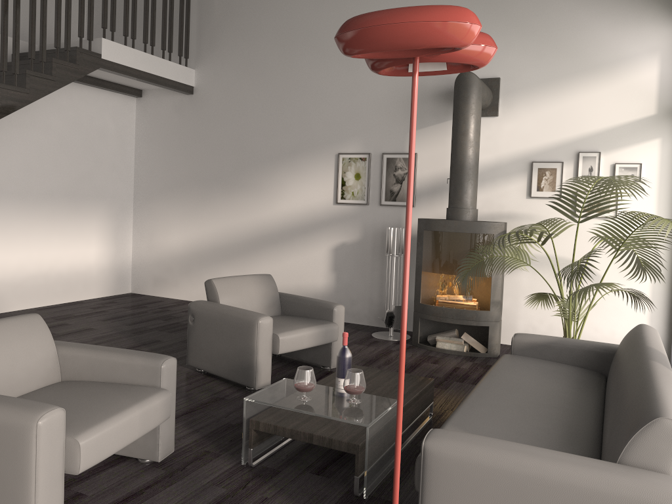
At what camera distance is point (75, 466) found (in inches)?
87.3

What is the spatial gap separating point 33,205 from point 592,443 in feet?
20.7

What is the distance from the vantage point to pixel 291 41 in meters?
6.87

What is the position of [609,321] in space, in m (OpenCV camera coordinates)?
(2.56, 0.86, 5.45)

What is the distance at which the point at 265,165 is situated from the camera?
23.2 feet

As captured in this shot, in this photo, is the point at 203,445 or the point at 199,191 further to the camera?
the point at 199,191

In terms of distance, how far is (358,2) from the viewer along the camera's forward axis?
6.49 metres

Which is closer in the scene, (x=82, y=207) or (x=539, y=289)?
(x=539, y=289)

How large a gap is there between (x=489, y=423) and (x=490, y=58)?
1662 millimetres

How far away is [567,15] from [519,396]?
4116 mm

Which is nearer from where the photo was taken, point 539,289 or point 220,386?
point 220,386

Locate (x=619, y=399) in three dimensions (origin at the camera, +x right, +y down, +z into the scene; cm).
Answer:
(116, 70, 237)

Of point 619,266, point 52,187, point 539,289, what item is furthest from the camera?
point 52,187

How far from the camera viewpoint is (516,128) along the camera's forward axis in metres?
5.78

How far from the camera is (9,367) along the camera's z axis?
269 cm

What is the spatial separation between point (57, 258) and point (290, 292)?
282 centimetres

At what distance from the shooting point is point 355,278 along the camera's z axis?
6.57 m

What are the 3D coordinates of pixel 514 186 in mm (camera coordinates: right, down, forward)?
(1777, -433, 5800)

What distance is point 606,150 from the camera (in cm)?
543

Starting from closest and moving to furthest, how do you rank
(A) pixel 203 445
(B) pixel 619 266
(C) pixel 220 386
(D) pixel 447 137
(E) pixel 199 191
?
1. (A) pixel 203 445
2. (C) pixel 220 386
3. (B) pixel 619 266
4. (D) pixel 447 137
5. (E) pixel 199 191

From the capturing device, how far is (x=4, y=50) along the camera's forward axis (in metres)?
5.21

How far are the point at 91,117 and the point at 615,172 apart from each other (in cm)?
604

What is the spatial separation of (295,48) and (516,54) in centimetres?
255
